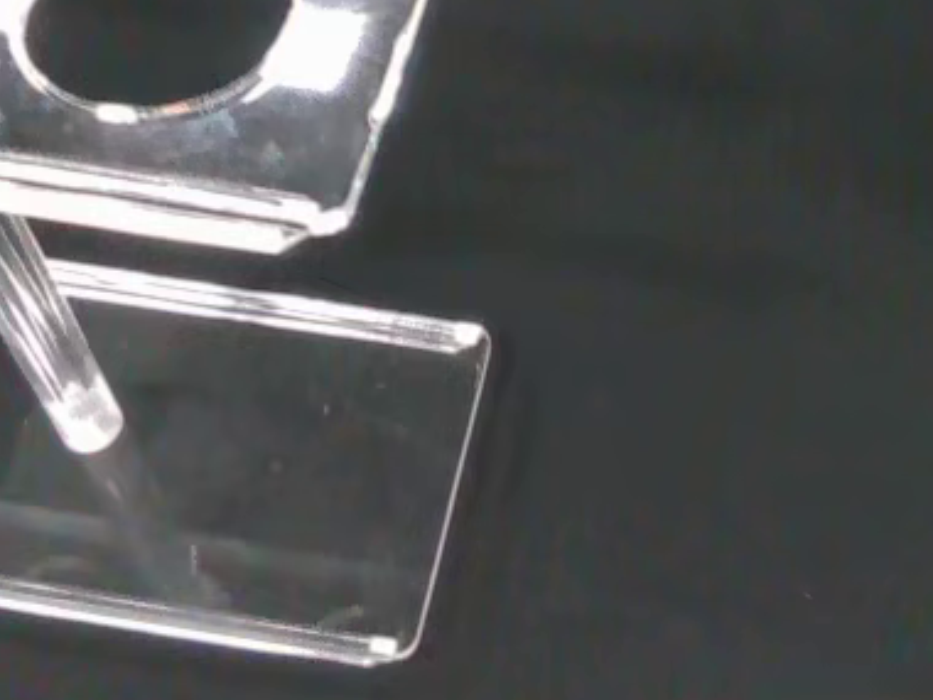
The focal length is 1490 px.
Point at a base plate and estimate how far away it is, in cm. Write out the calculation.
Position in the image: (263, 509)
Edge pixels: (121, 628), (174, 280)
Span in the image = sqrt((174 - 121)^2 + (628 - 280)^2) = 352 px
Physical span: about 9.9 cm
Depth = focal length * physical span / span in the image = 1490 * 9.9 / 352 = 41.9 cm
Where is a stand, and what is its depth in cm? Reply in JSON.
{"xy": [222, 465], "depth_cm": 40.4}
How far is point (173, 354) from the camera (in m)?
0.422
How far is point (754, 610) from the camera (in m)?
0.389
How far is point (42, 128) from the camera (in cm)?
24.1
